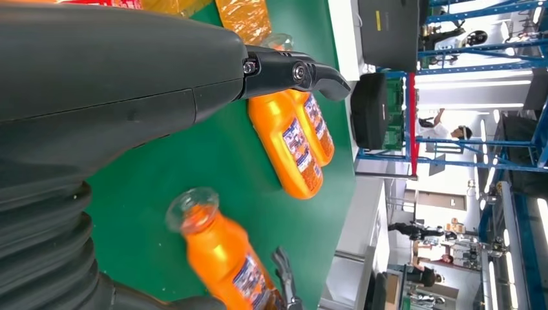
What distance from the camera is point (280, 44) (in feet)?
1.476
